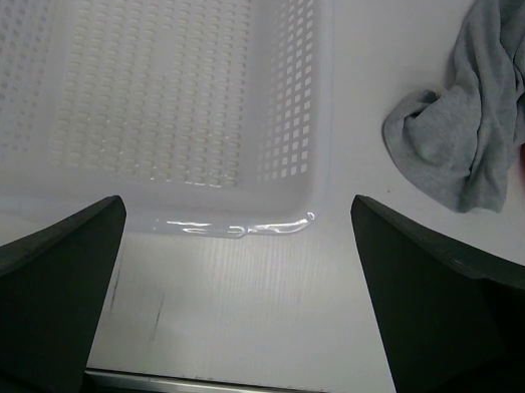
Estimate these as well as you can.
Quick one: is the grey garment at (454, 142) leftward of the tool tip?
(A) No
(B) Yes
A
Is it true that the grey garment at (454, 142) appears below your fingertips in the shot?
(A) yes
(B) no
B
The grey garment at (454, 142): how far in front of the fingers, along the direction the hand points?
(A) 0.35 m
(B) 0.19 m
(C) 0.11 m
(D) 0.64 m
B
